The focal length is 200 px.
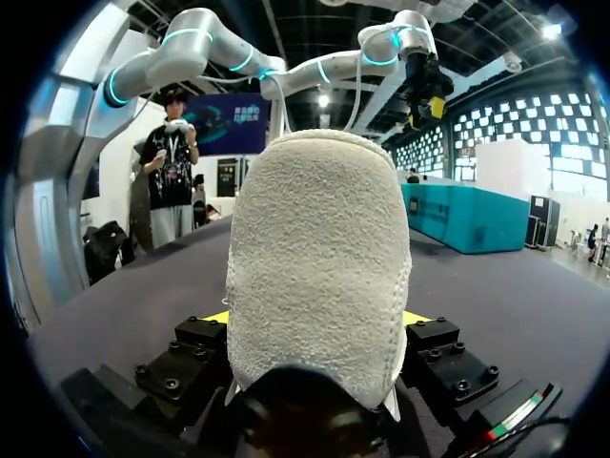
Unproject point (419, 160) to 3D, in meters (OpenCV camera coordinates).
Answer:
(3.684, -2.669, 6.248)

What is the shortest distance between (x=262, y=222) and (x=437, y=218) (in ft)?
1.620

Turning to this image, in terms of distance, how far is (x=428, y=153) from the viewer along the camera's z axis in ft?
19.588

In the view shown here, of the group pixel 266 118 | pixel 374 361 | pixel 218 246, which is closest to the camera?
pixel 374 361

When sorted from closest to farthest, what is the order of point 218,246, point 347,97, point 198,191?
point 218,246, point 198,191, point 347,97

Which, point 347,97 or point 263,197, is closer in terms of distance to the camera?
point 263,197

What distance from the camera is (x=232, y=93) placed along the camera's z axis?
142.0 centimetres

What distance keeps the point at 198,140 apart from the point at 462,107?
706.9 centimetres

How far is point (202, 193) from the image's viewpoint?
3.218 metres

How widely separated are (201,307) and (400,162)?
7.876 metres

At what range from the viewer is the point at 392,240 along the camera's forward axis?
2.48 inches

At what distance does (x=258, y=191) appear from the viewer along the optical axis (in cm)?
6.4

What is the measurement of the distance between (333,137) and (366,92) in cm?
691.5

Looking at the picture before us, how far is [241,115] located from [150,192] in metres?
1.061

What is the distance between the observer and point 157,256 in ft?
0.911

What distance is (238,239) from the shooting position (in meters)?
0.066

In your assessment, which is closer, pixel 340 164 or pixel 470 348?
pixel 340 164

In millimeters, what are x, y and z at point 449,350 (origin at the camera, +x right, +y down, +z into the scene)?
(53, 47, 58)

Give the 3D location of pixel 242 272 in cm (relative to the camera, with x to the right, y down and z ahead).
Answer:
(-2.5, 1.2, 6.2)

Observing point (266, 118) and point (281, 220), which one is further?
point (266, 118)

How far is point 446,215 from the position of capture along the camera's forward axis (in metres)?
0.404

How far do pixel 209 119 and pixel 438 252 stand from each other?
1.982 meters

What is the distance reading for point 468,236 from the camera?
0.330 metres
